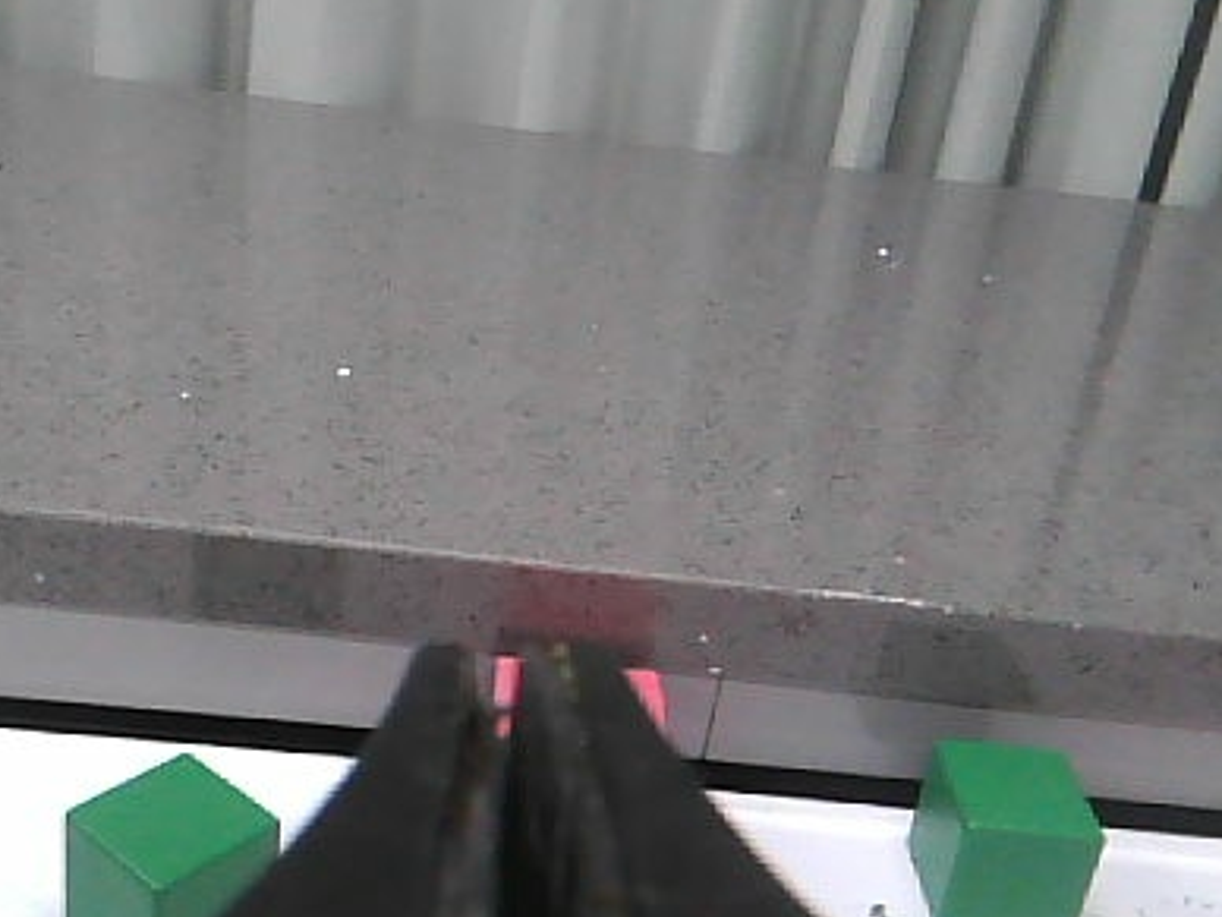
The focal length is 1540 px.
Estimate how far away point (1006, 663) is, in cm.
57.2
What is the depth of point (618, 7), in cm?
112.1
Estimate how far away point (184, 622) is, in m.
0.572
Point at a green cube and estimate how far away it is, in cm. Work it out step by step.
Location: (1009, 836)
Endpoints: (911, 831), (1099, 851)
Size in pixels = √((1099 - 911)² + (851 - 831)²) = 189 px
Physical size ≈ 6.7 cm
Depth = focal length × physical size / size in pixels = 1540 × 6.7 / 189 = 54.6 cm
